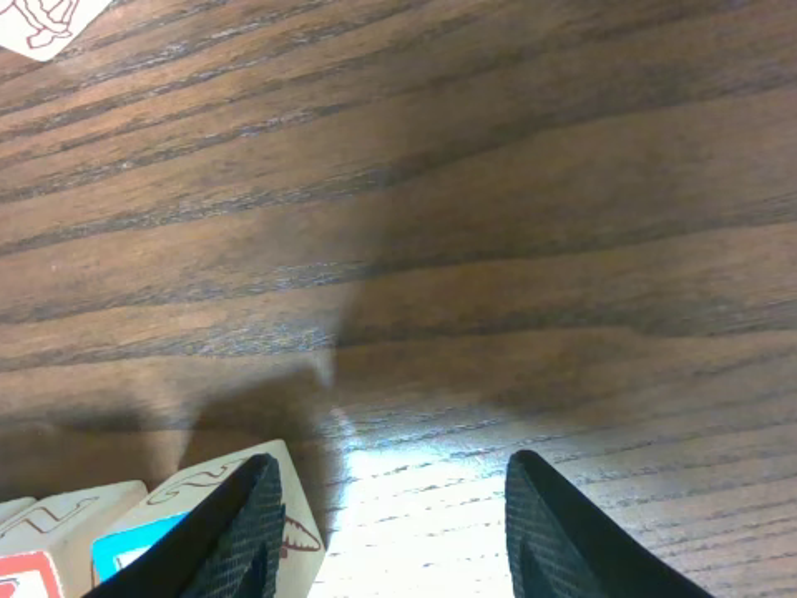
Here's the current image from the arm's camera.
(1) Say the move that gets the fingers lined up with the block located at <24, 562>. Give it in mm. Return JSON. Positive means right and down.
Solution: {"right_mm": -68, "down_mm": 16}
(2) Compute the depth of the block located at <24, 562> in camera coordinates. Give it in mm. Return JSON.
Solution: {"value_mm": 101}
